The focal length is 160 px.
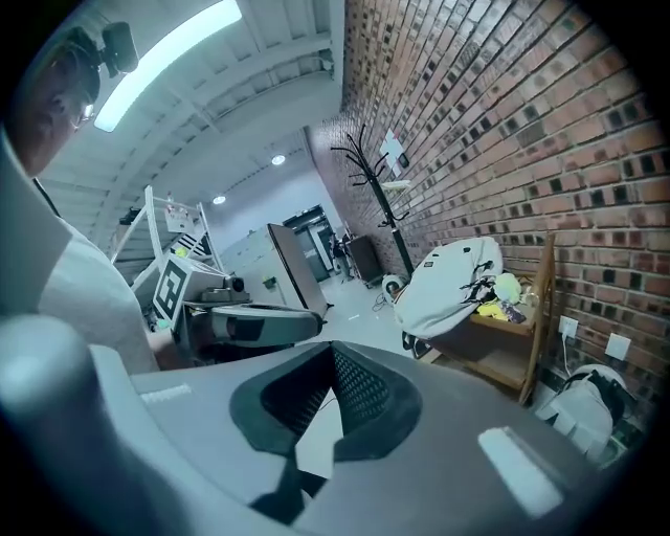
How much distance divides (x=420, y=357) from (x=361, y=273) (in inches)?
86.99

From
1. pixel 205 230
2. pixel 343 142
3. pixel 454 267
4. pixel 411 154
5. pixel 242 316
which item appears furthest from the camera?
pixel 343 142

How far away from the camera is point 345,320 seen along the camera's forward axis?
2276mm

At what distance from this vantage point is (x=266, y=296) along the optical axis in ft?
7.501

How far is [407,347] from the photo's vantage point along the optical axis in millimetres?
494

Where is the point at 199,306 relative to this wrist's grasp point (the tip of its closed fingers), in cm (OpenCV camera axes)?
(-11.9, -1.6, 1.3)

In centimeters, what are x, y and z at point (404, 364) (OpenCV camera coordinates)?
(3.6, 5.0, 6.9)

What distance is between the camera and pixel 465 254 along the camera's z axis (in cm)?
49.5

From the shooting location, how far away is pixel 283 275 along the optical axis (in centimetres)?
224.4

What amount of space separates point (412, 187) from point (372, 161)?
26.37 inches

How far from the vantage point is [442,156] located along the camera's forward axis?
0.638m

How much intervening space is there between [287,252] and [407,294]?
212.3 cm

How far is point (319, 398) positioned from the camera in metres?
0.088

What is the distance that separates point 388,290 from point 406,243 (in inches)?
28.72

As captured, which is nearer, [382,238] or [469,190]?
[469,190]

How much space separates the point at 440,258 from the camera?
1.976 feet

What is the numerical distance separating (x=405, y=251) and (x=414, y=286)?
435mm

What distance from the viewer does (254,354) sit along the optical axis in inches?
5.36

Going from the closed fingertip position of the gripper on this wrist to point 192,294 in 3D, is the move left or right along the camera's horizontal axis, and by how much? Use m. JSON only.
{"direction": "left", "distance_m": 0.133}

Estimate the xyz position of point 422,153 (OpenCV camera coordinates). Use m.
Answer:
(0.534, -0.686, 0.763)

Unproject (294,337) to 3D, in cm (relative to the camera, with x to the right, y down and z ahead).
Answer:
(-3.3, 6.0, 12.4)

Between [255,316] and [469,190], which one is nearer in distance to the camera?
[255,316]

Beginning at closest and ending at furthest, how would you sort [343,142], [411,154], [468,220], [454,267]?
[454,267]
[468,220]
[411,154]
[343,142]

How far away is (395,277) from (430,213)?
113.6 centimetres

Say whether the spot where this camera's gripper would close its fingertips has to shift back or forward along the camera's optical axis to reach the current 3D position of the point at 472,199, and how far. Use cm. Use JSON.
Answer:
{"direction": "forward", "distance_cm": 48.9}

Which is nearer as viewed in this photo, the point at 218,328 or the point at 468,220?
the point at 218,328

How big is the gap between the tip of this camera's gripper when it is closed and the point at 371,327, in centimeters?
201.2
